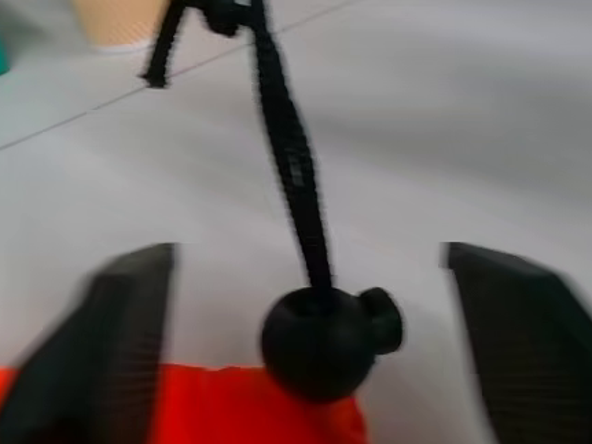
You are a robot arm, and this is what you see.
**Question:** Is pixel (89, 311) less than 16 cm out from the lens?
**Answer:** yes

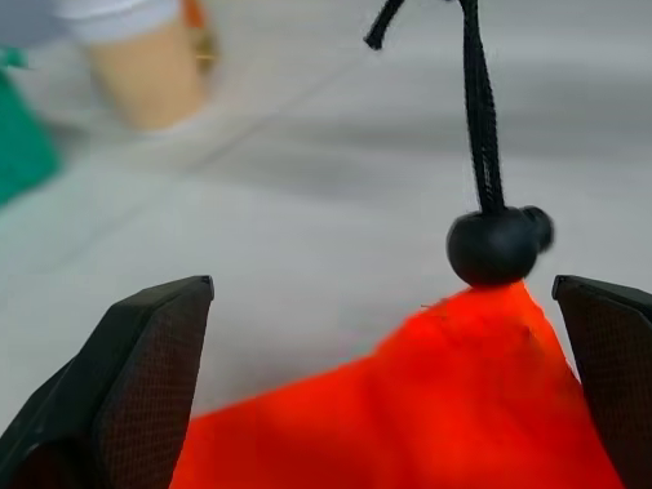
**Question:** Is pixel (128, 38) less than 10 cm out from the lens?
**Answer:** no

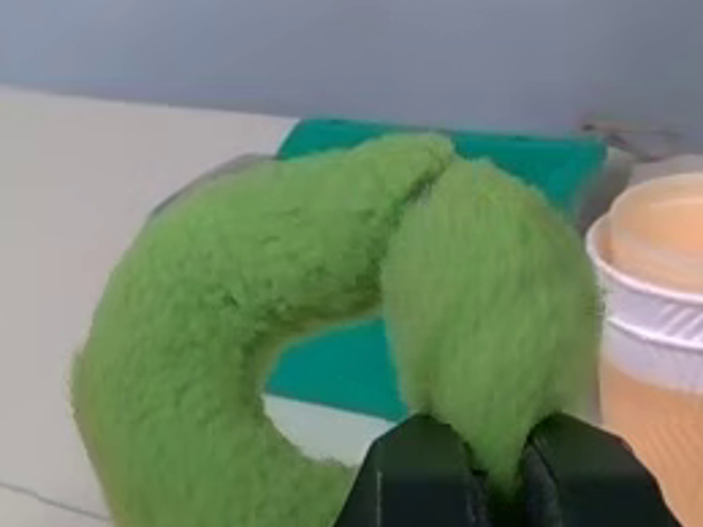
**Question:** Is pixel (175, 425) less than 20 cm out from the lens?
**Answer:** yes

